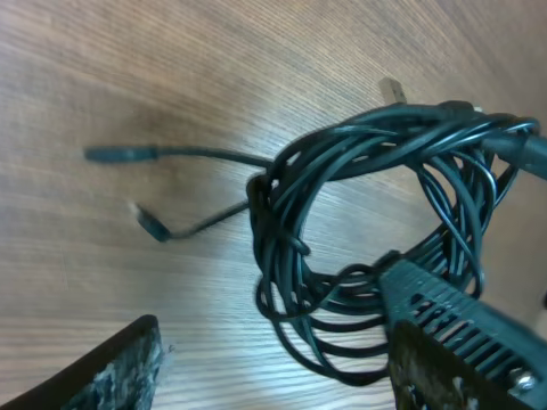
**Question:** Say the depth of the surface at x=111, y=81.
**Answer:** Around 18 cm

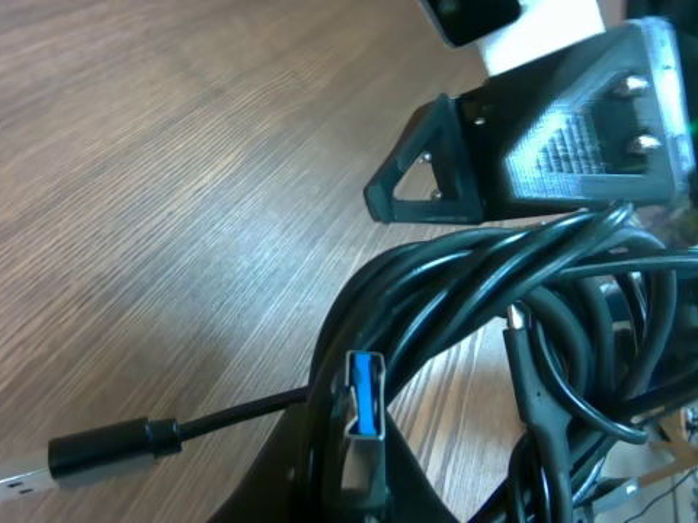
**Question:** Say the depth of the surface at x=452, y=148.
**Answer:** Around 22 cm

